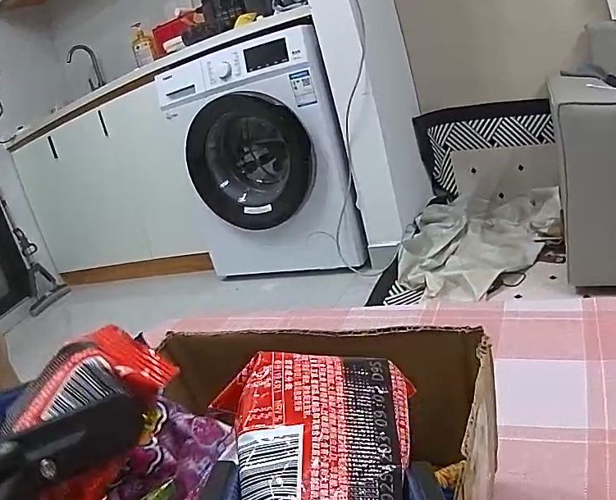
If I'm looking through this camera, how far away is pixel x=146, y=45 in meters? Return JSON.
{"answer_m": 2.58}
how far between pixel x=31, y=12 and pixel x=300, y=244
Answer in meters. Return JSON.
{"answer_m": 2.63}
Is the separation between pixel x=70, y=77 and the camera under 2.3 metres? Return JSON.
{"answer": false}
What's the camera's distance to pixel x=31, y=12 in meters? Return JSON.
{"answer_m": 2.89}
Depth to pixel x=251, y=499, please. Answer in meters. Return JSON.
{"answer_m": 0.11}
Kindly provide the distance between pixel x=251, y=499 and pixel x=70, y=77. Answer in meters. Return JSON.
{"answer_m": 3.63}
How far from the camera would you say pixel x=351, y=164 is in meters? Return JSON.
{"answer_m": 2.12}
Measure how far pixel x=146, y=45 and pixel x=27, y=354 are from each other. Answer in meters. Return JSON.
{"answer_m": 1.77}
